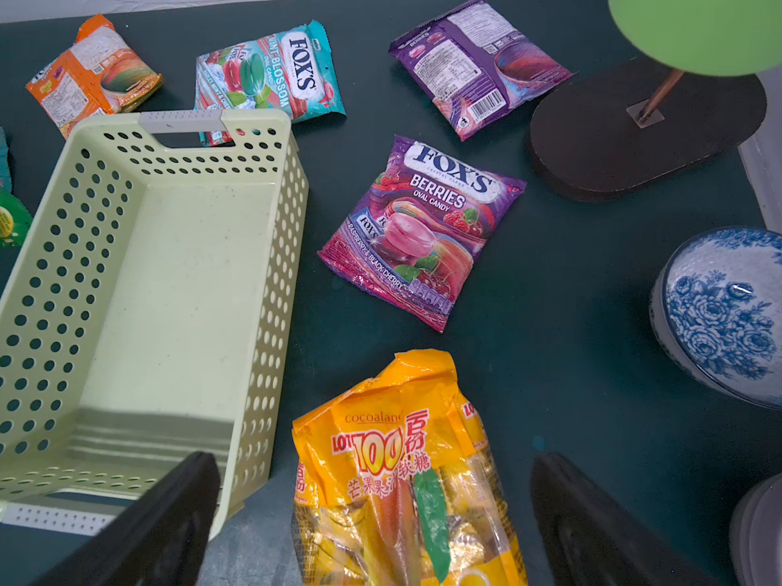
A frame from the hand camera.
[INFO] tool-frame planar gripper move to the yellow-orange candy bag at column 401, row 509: right by 2.1 cm and down by 13.0 cm
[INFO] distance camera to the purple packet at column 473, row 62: 36.4 cm
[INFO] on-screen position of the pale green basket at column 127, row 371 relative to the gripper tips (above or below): above
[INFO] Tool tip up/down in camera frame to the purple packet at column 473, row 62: up
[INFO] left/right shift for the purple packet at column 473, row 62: right by 11.3 cm
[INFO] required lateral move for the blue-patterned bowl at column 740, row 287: right
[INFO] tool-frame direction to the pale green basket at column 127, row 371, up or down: down
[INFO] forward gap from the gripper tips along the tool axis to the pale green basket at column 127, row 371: 17.9 cm
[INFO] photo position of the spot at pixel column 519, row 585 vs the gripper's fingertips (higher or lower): lower
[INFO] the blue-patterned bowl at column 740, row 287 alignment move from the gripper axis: right by 29.1 cm and down by 2.8 cm
